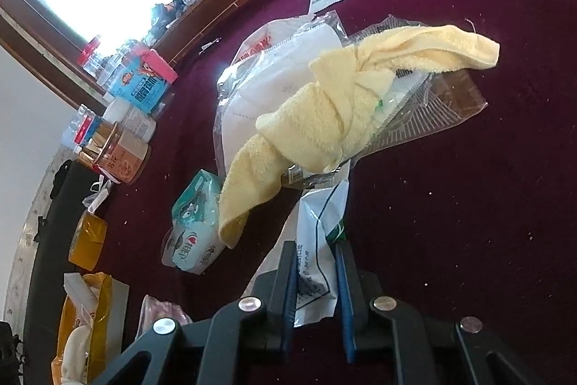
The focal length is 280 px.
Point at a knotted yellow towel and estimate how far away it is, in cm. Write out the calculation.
Position in the image: (322, 126)
Opposite edges: (314, 76), (363, 147)
Span in pixels = √((363 − 314)² + (147 − 76)²) = 86 px
Actual span ≈ 4.4 cm
Depth = focal length × actual span / span in pixels = 280 × 4.4 / 86 = 14.3 cm
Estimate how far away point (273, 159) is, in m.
0.144
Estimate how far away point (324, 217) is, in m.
0.120
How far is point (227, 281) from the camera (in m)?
0.168
